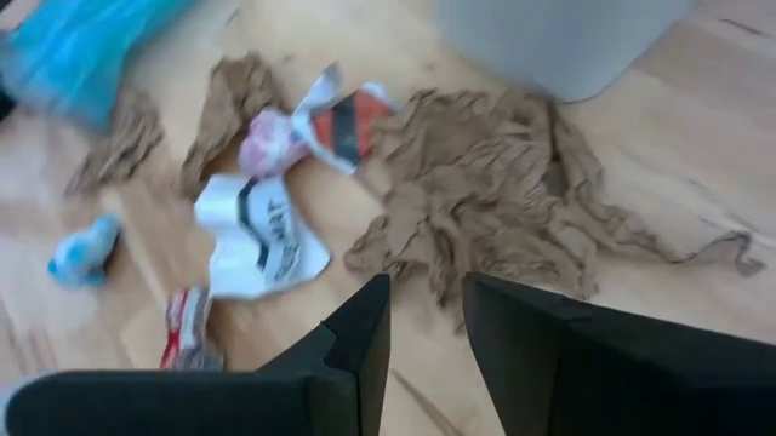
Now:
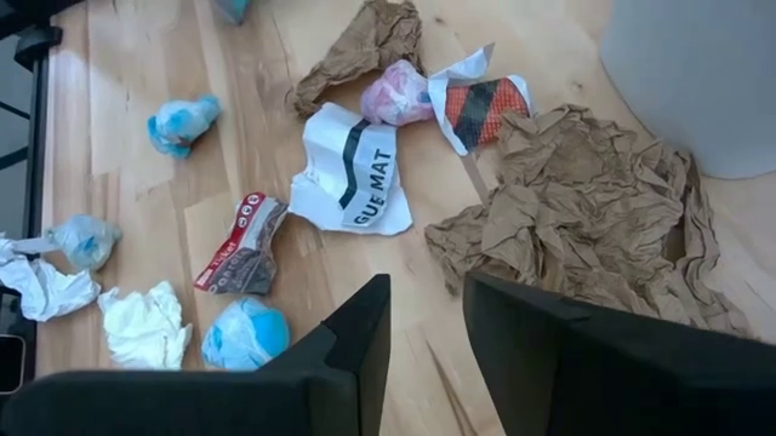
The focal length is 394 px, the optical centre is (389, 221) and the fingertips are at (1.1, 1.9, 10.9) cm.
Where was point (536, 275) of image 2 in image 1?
[445, 263]
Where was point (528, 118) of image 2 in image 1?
[391, 117]
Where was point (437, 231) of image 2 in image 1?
[352, 256]
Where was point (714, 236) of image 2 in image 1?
[592, 155]
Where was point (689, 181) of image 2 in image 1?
[551, 115]
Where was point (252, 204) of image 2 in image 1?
[178, 301]
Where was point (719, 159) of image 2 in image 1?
[569, 84]
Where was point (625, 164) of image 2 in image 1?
[488, 124]
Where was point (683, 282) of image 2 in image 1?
[580, 210]
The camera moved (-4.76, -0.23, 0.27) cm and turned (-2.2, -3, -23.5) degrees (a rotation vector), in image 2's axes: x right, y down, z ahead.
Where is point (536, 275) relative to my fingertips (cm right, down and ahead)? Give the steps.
Match in image 1: (445, 263)
Lens distortion: small
With the camera's turn undone = (445, 263) rotated by (2.2, 3, 23.5) degrees = (447, 271)
Disparity in x = 447 − 536 = -89 px
Pixels from centre = 447 − 389 = 58 px
Depth = (focal length × move right − pixels from centre × move ahead) ÷ disparity = (394 × (-4.76) − 58 × 0.27) ÷ (-89) = (-1875.44 − 15.66) ÷ (-89) = -1891.1 ÷ (-89) = 21.2 cm
Right of the camera = (x − centre x) × depth ÷ focal length = (536 − 389) × 21.2 ÷ 394 = 7.9 cm
Down from the camera = (y − centre y) × depth ÷ focal length = (275 − 221) × 21.2 ÷ 394 = 2.9 cm
From the fingertips = (right, down, depth) − fingertips = (7.9, 2.9, 21.2) − (1.1, 1.9, 10.9) = (6.8, 1.0, 10.3) cm
Between the fingers? no
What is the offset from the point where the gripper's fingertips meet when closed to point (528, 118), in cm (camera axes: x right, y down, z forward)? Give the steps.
Match in image 1: (391, 117)
Lens distortion: small
With the camera's turn undone = (391, 117) rotated by (2.2, 3, 23.5) degrees = (456, 114)
Disparity in x = 456 − 528 = -72 px
Pixels from centre = 456 − 389 = 67 px
Depth = (focal length × move right − pixels from centre × move ahead) ÷ disparity = (394 × (-4.76) − 67 × 0.27) ÷ (-72) = (-1875.44 − 18.09) ÷ (-72) = -1893.53 ÷ (-72) = 26.3 cm
Right of the camera = (x − centre x) × depth ÷ focal length = (528 − 389) × 26.3 ÷ 394 = 9.3 cm
Down from the camera = (y − centre y) × depth ÷ focal length = (118 − 221) × 26.3 ÷ 394 = -6.9 cm
From the fingertips = (right, down, depth) − fingertips = (9.3, -6.9, 26.3) − (1.1, 1.9, 10.9) = (8.2, -8.8, 15.4) cm
Between the fingers? no
